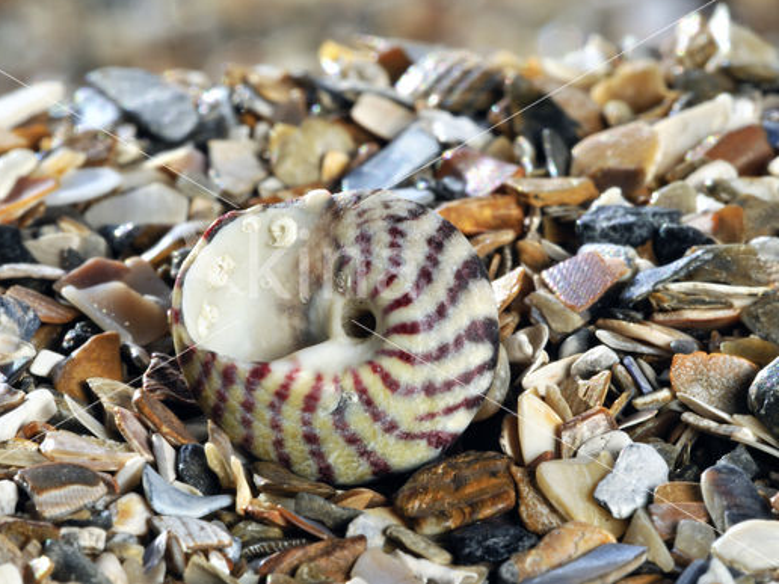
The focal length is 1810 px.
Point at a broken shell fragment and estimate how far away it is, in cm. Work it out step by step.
Pixel: (335, 331)
Edges: (172, 304), (495, 358)
Size in pixels = √((495 − 172)² + (358 − 304)²) = 327 px
Real size ≈ 1.5 cm
Depth = focal length × real size / size in pixels = 1810 × 1.5 / 327 = 8.3 cm
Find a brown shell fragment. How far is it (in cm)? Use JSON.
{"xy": [458, 492], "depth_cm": 8.4}
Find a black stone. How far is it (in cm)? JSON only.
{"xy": [148, 101], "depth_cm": 11.8}
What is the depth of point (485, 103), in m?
0.117
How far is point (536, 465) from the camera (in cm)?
8.6
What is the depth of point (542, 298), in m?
0.094
